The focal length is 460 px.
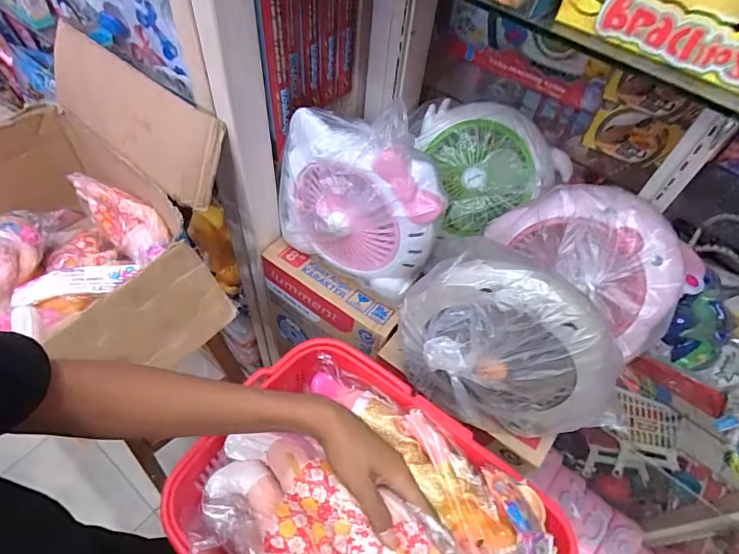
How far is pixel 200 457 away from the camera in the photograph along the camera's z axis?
0.50 metres

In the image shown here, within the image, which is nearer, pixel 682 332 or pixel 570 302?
pixel 570 302

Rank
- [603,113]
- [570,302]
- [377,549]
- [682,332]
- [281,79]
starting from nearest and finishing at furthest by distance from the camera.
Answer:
[377,549], [570,302], [281,79], [603,113], [682,332]

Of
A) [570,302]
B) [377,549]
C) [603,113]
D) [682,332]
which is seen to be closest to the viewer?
[377,549]

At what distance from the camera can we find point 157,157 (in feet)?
2.24

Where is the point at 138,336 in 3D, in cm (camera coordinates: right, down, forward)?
(-31.8, 8.3, 61.8)

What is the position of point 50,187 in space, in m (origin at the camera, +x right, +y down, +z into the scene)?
(-0.568, -0.158, 0.807)

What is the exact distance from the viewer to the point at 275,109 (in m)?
0.67

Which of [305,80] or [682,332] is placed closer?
[305,80]

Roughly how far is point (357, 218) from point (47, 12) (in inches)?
29.15

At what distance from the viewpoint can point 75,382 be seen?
35.6 centimetres

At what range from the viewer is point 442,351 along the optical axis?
0.56 metres

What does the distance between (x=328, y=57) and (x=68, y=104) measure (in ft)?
1.45

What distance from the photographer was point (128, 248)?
0.75 metres

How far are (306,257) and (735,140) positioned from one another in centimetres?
68.8

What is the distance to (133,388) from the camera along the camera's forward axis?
37.2 cm

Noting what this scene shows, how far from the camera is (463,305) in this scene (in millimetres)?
533

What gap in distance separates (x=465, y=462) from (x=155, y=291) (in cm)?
44.8

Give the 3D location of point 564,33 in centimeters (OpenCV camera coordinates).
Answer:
(13.0, -16.2, 32.0)

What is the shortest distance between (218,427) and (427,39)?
683mm

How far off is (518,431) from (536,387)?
0.354 ft

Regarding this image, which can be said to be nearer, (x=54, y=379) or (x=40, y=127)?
(x=54, y=379)

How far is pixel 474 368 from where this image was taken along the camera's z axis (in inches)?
21.78
